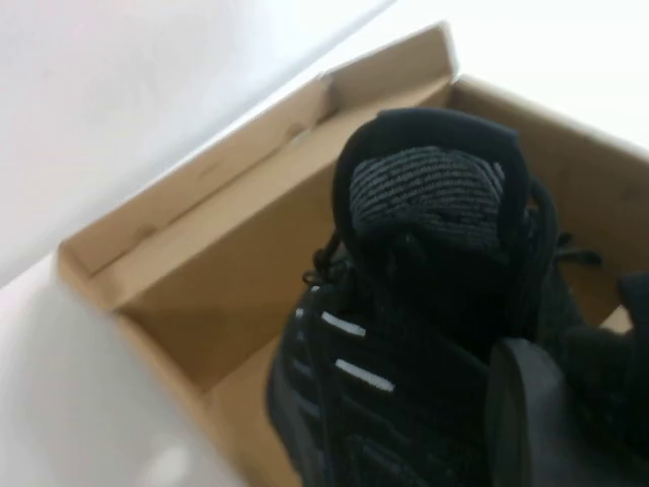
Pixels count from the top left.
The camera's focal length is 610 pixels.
Would you say the spot at pixel (305,171) or the spot at pixel (358,43) is farther from the camera?
The spot at pixel (358,43)
Work out how far the box at (233,274) is from the camera's viewpoint.
43.9 cm
What's the distance between the box at (233,274) and the spot at pixel (613,460)?
36.5 cm
